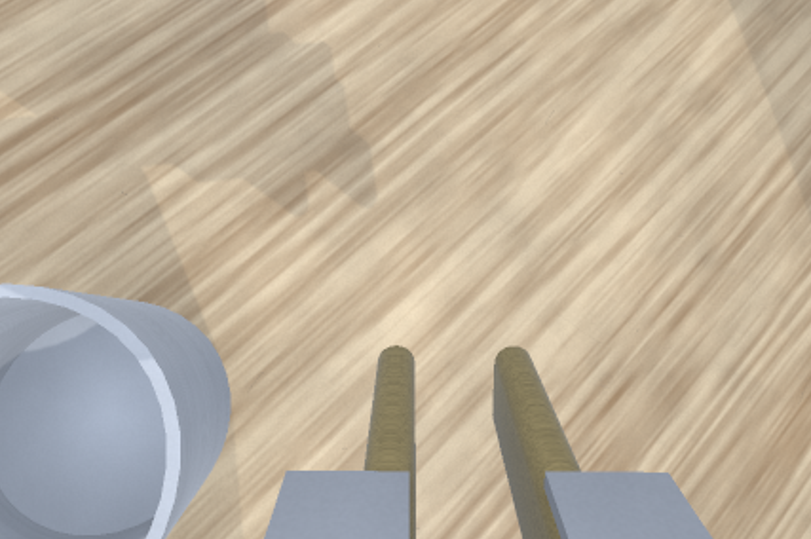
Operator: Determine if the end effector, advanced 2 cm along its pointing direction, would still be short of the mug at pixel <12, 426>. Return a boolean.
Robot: True
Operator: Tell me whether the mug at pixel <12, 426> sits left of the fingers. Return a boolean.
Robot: True
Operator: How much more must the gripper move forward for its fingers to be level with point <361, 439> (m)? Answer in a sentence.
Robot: The forward distance from the fingertips along the tool axis to point <361, 439> is 0.064 m.
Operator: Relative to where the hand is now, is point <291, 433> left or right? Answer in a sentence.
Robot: The lateral correction needed for point <291, 433> is to the left.
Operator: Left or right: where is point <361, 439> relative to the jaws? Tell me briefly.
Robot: Measured against the claw, point <361, 439> lies left.
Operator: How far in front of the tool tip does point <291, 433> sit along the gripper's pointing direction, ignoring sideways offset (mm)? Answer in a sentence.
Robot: The forward distance from the fingertips along the tool axis to point <291, 433> is 61 mm.
